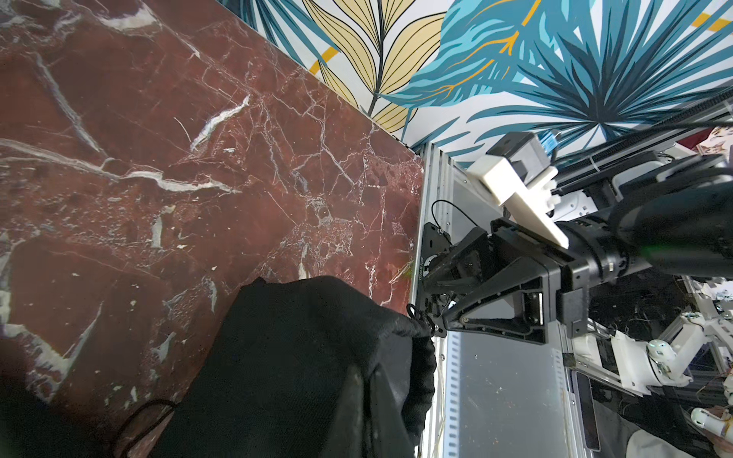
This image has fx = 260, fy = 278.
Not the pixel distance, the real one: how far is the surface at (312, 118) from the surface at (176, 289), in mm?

Straight line: 321 millimeters.

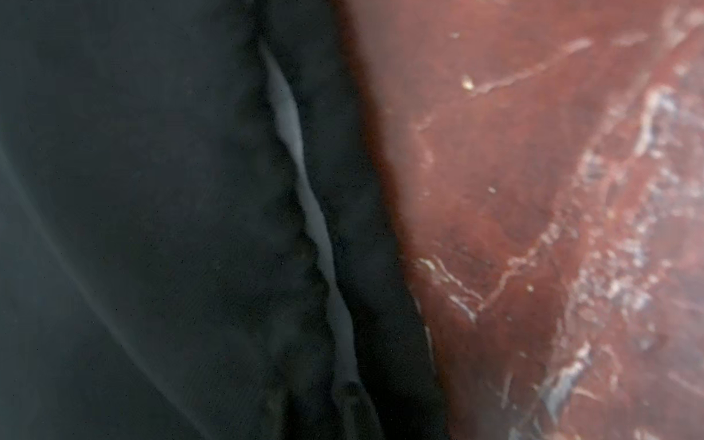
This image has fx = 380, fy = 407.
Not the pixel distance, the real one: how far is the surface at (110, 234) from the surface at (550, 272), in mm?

Straight line: 106 millimeters.

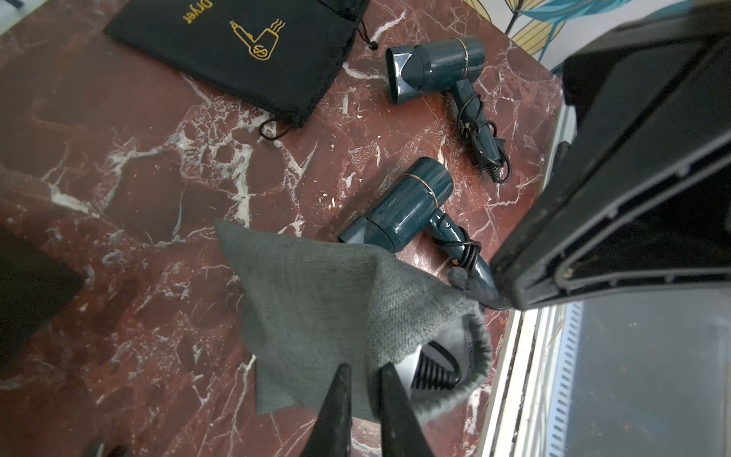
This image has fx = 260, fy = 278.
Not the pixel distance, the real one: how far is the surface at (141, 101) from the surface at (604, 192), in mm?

Straight line: 424 millimeters.

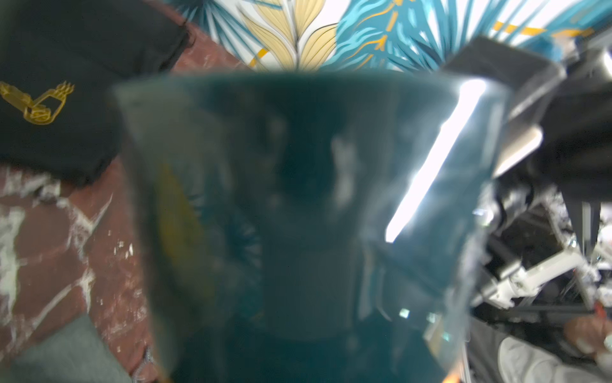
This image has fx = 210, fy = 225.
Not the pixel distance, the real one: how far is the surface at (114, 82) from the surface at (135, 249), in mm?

Straight line: 271 millimeters.

